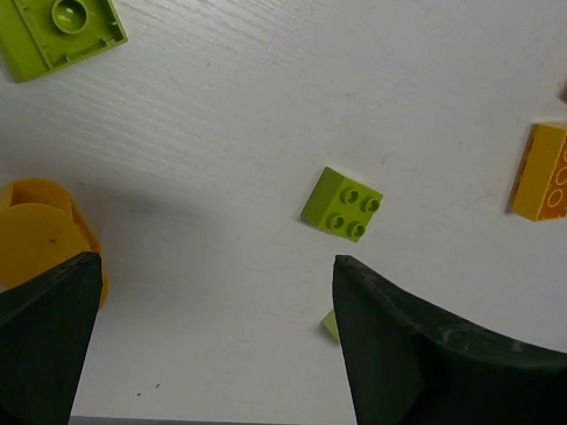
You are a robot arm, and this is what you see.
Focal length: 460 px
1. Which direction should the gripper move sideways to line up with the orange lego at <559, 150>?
right
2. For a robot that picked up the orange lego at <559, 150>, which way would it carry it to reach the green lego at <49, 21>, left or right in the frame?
left
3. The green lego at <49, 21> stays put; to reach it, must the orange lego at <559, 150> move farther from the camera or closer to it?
closer
